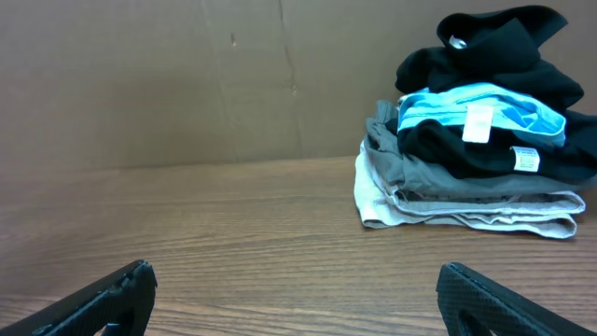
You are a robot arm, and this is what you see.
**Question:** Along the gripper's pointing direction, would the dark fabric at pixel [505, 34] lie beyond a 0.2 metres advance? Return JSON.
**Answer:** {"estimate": true}

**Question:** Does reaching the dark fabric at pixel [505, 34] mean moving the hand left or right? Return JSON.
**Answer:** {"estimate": "right"}

